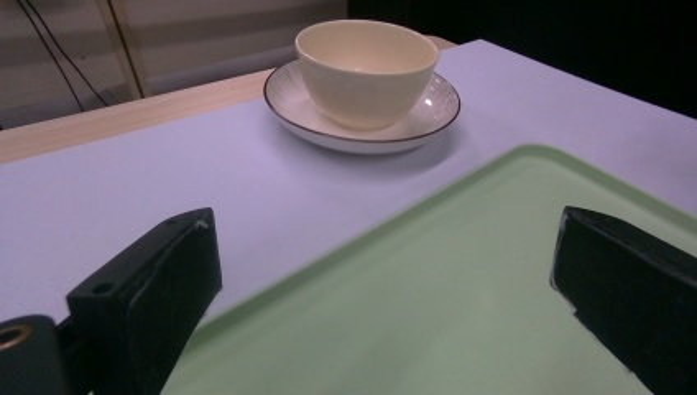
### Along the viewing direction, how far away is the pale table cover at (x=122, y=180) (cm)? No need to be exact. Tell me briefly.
The distance from the camera to the pale table cover at (x=122, y=180) is 27 cm.

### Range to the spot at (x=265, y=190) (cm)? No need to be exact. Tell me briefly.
The spot at (x=265, y=190) lies at roughly 27 cm from the camera.

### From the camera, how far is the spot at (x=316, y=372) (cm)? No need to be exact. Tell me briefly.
Measured from the camera, the spot at (x=316, y=372) is 17 cm away.

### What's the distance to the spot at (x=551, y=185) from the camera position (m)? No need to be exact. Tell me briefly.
The distance from the camera to the spot at (x=551, y=185) is 0.29 m.

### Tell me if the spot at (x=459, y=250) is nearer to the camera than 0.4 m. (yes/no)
Yes

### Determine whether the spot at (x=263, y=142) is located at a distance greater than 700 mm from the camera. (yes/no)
No

